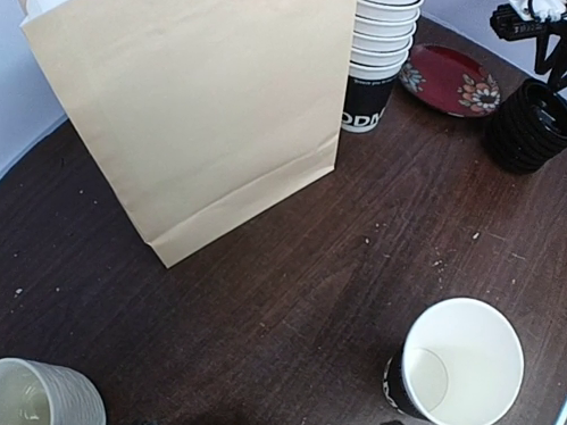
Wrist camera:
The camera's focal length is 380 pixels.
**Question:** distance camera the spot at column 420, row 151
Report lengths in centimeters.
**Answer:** 43.6 centimeters

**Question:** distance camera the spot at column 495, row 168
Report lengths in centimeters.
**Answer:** 42.6 centimeters

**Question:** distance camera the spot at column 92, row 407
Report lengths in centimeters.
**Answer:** 26.9 centimeters

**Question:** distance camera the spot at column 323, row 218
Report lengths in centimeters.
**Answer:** 39.0 centimeters

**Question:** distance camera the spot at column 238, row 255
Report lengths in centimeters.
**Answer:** 37.0 centimeters

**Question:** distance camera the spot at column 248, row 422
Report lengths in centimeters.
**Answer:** 29.0 centimeters

